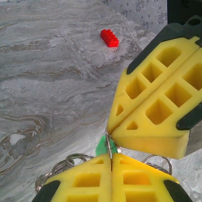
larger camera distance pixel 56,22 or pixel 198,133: pixel 56,22
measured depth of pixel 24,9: 21 in
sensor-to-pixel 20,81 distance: 13 in
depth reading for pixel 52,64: 16 in
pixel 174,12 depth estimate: 4 in
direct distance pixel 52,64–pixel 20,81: 3 in
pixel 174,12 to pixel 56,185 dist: 5 in
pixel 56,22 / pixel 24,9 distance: 4 in
